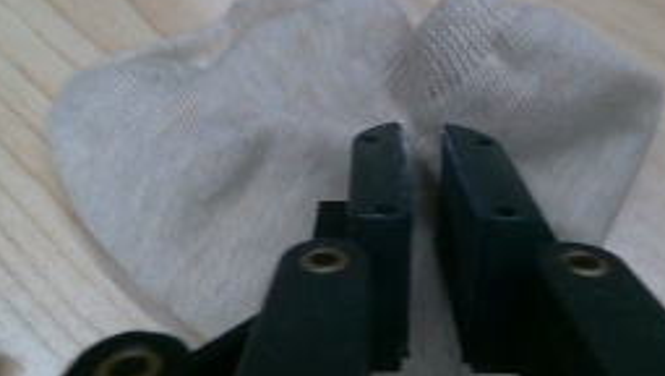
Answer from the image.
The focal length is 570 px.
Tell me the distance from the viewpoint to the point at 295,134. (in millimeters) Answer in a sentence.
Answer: The camera is 104 mm from the point at 295,134.
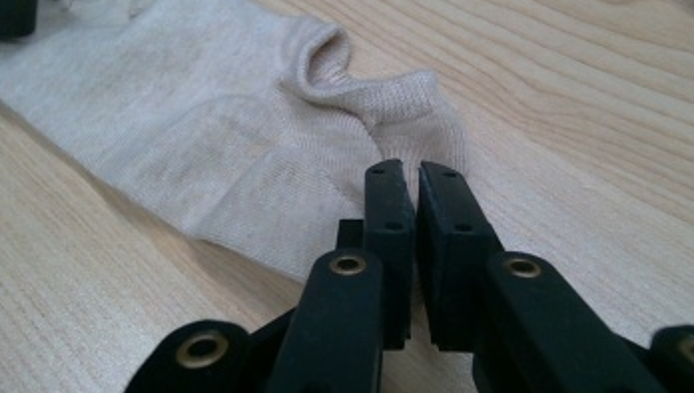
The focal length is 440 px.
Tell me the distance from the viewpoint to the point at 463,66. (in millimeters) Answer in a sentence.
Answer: The camera is 138 mm from the point at 463,66.
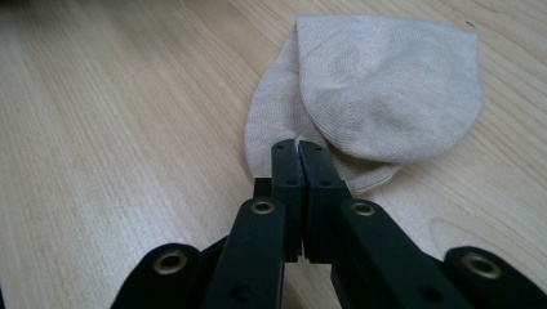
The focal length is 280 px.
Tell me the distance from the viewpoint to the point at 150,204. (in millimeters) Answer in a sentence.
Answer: The camera is 111 mm from the point at 150,204.
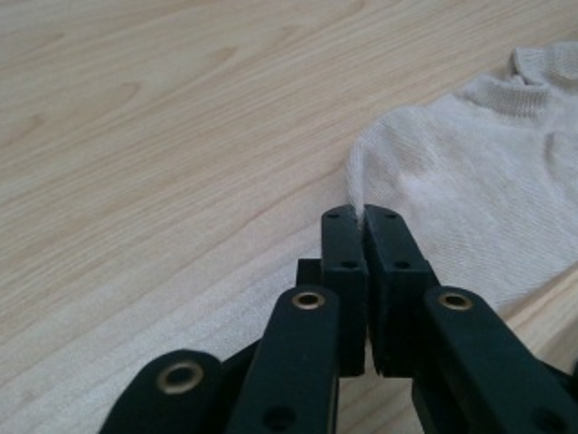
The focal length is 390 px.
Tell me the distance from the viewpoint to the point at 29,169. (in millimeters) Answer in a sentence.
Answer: The camera is 159 mm from the point at 29,169.
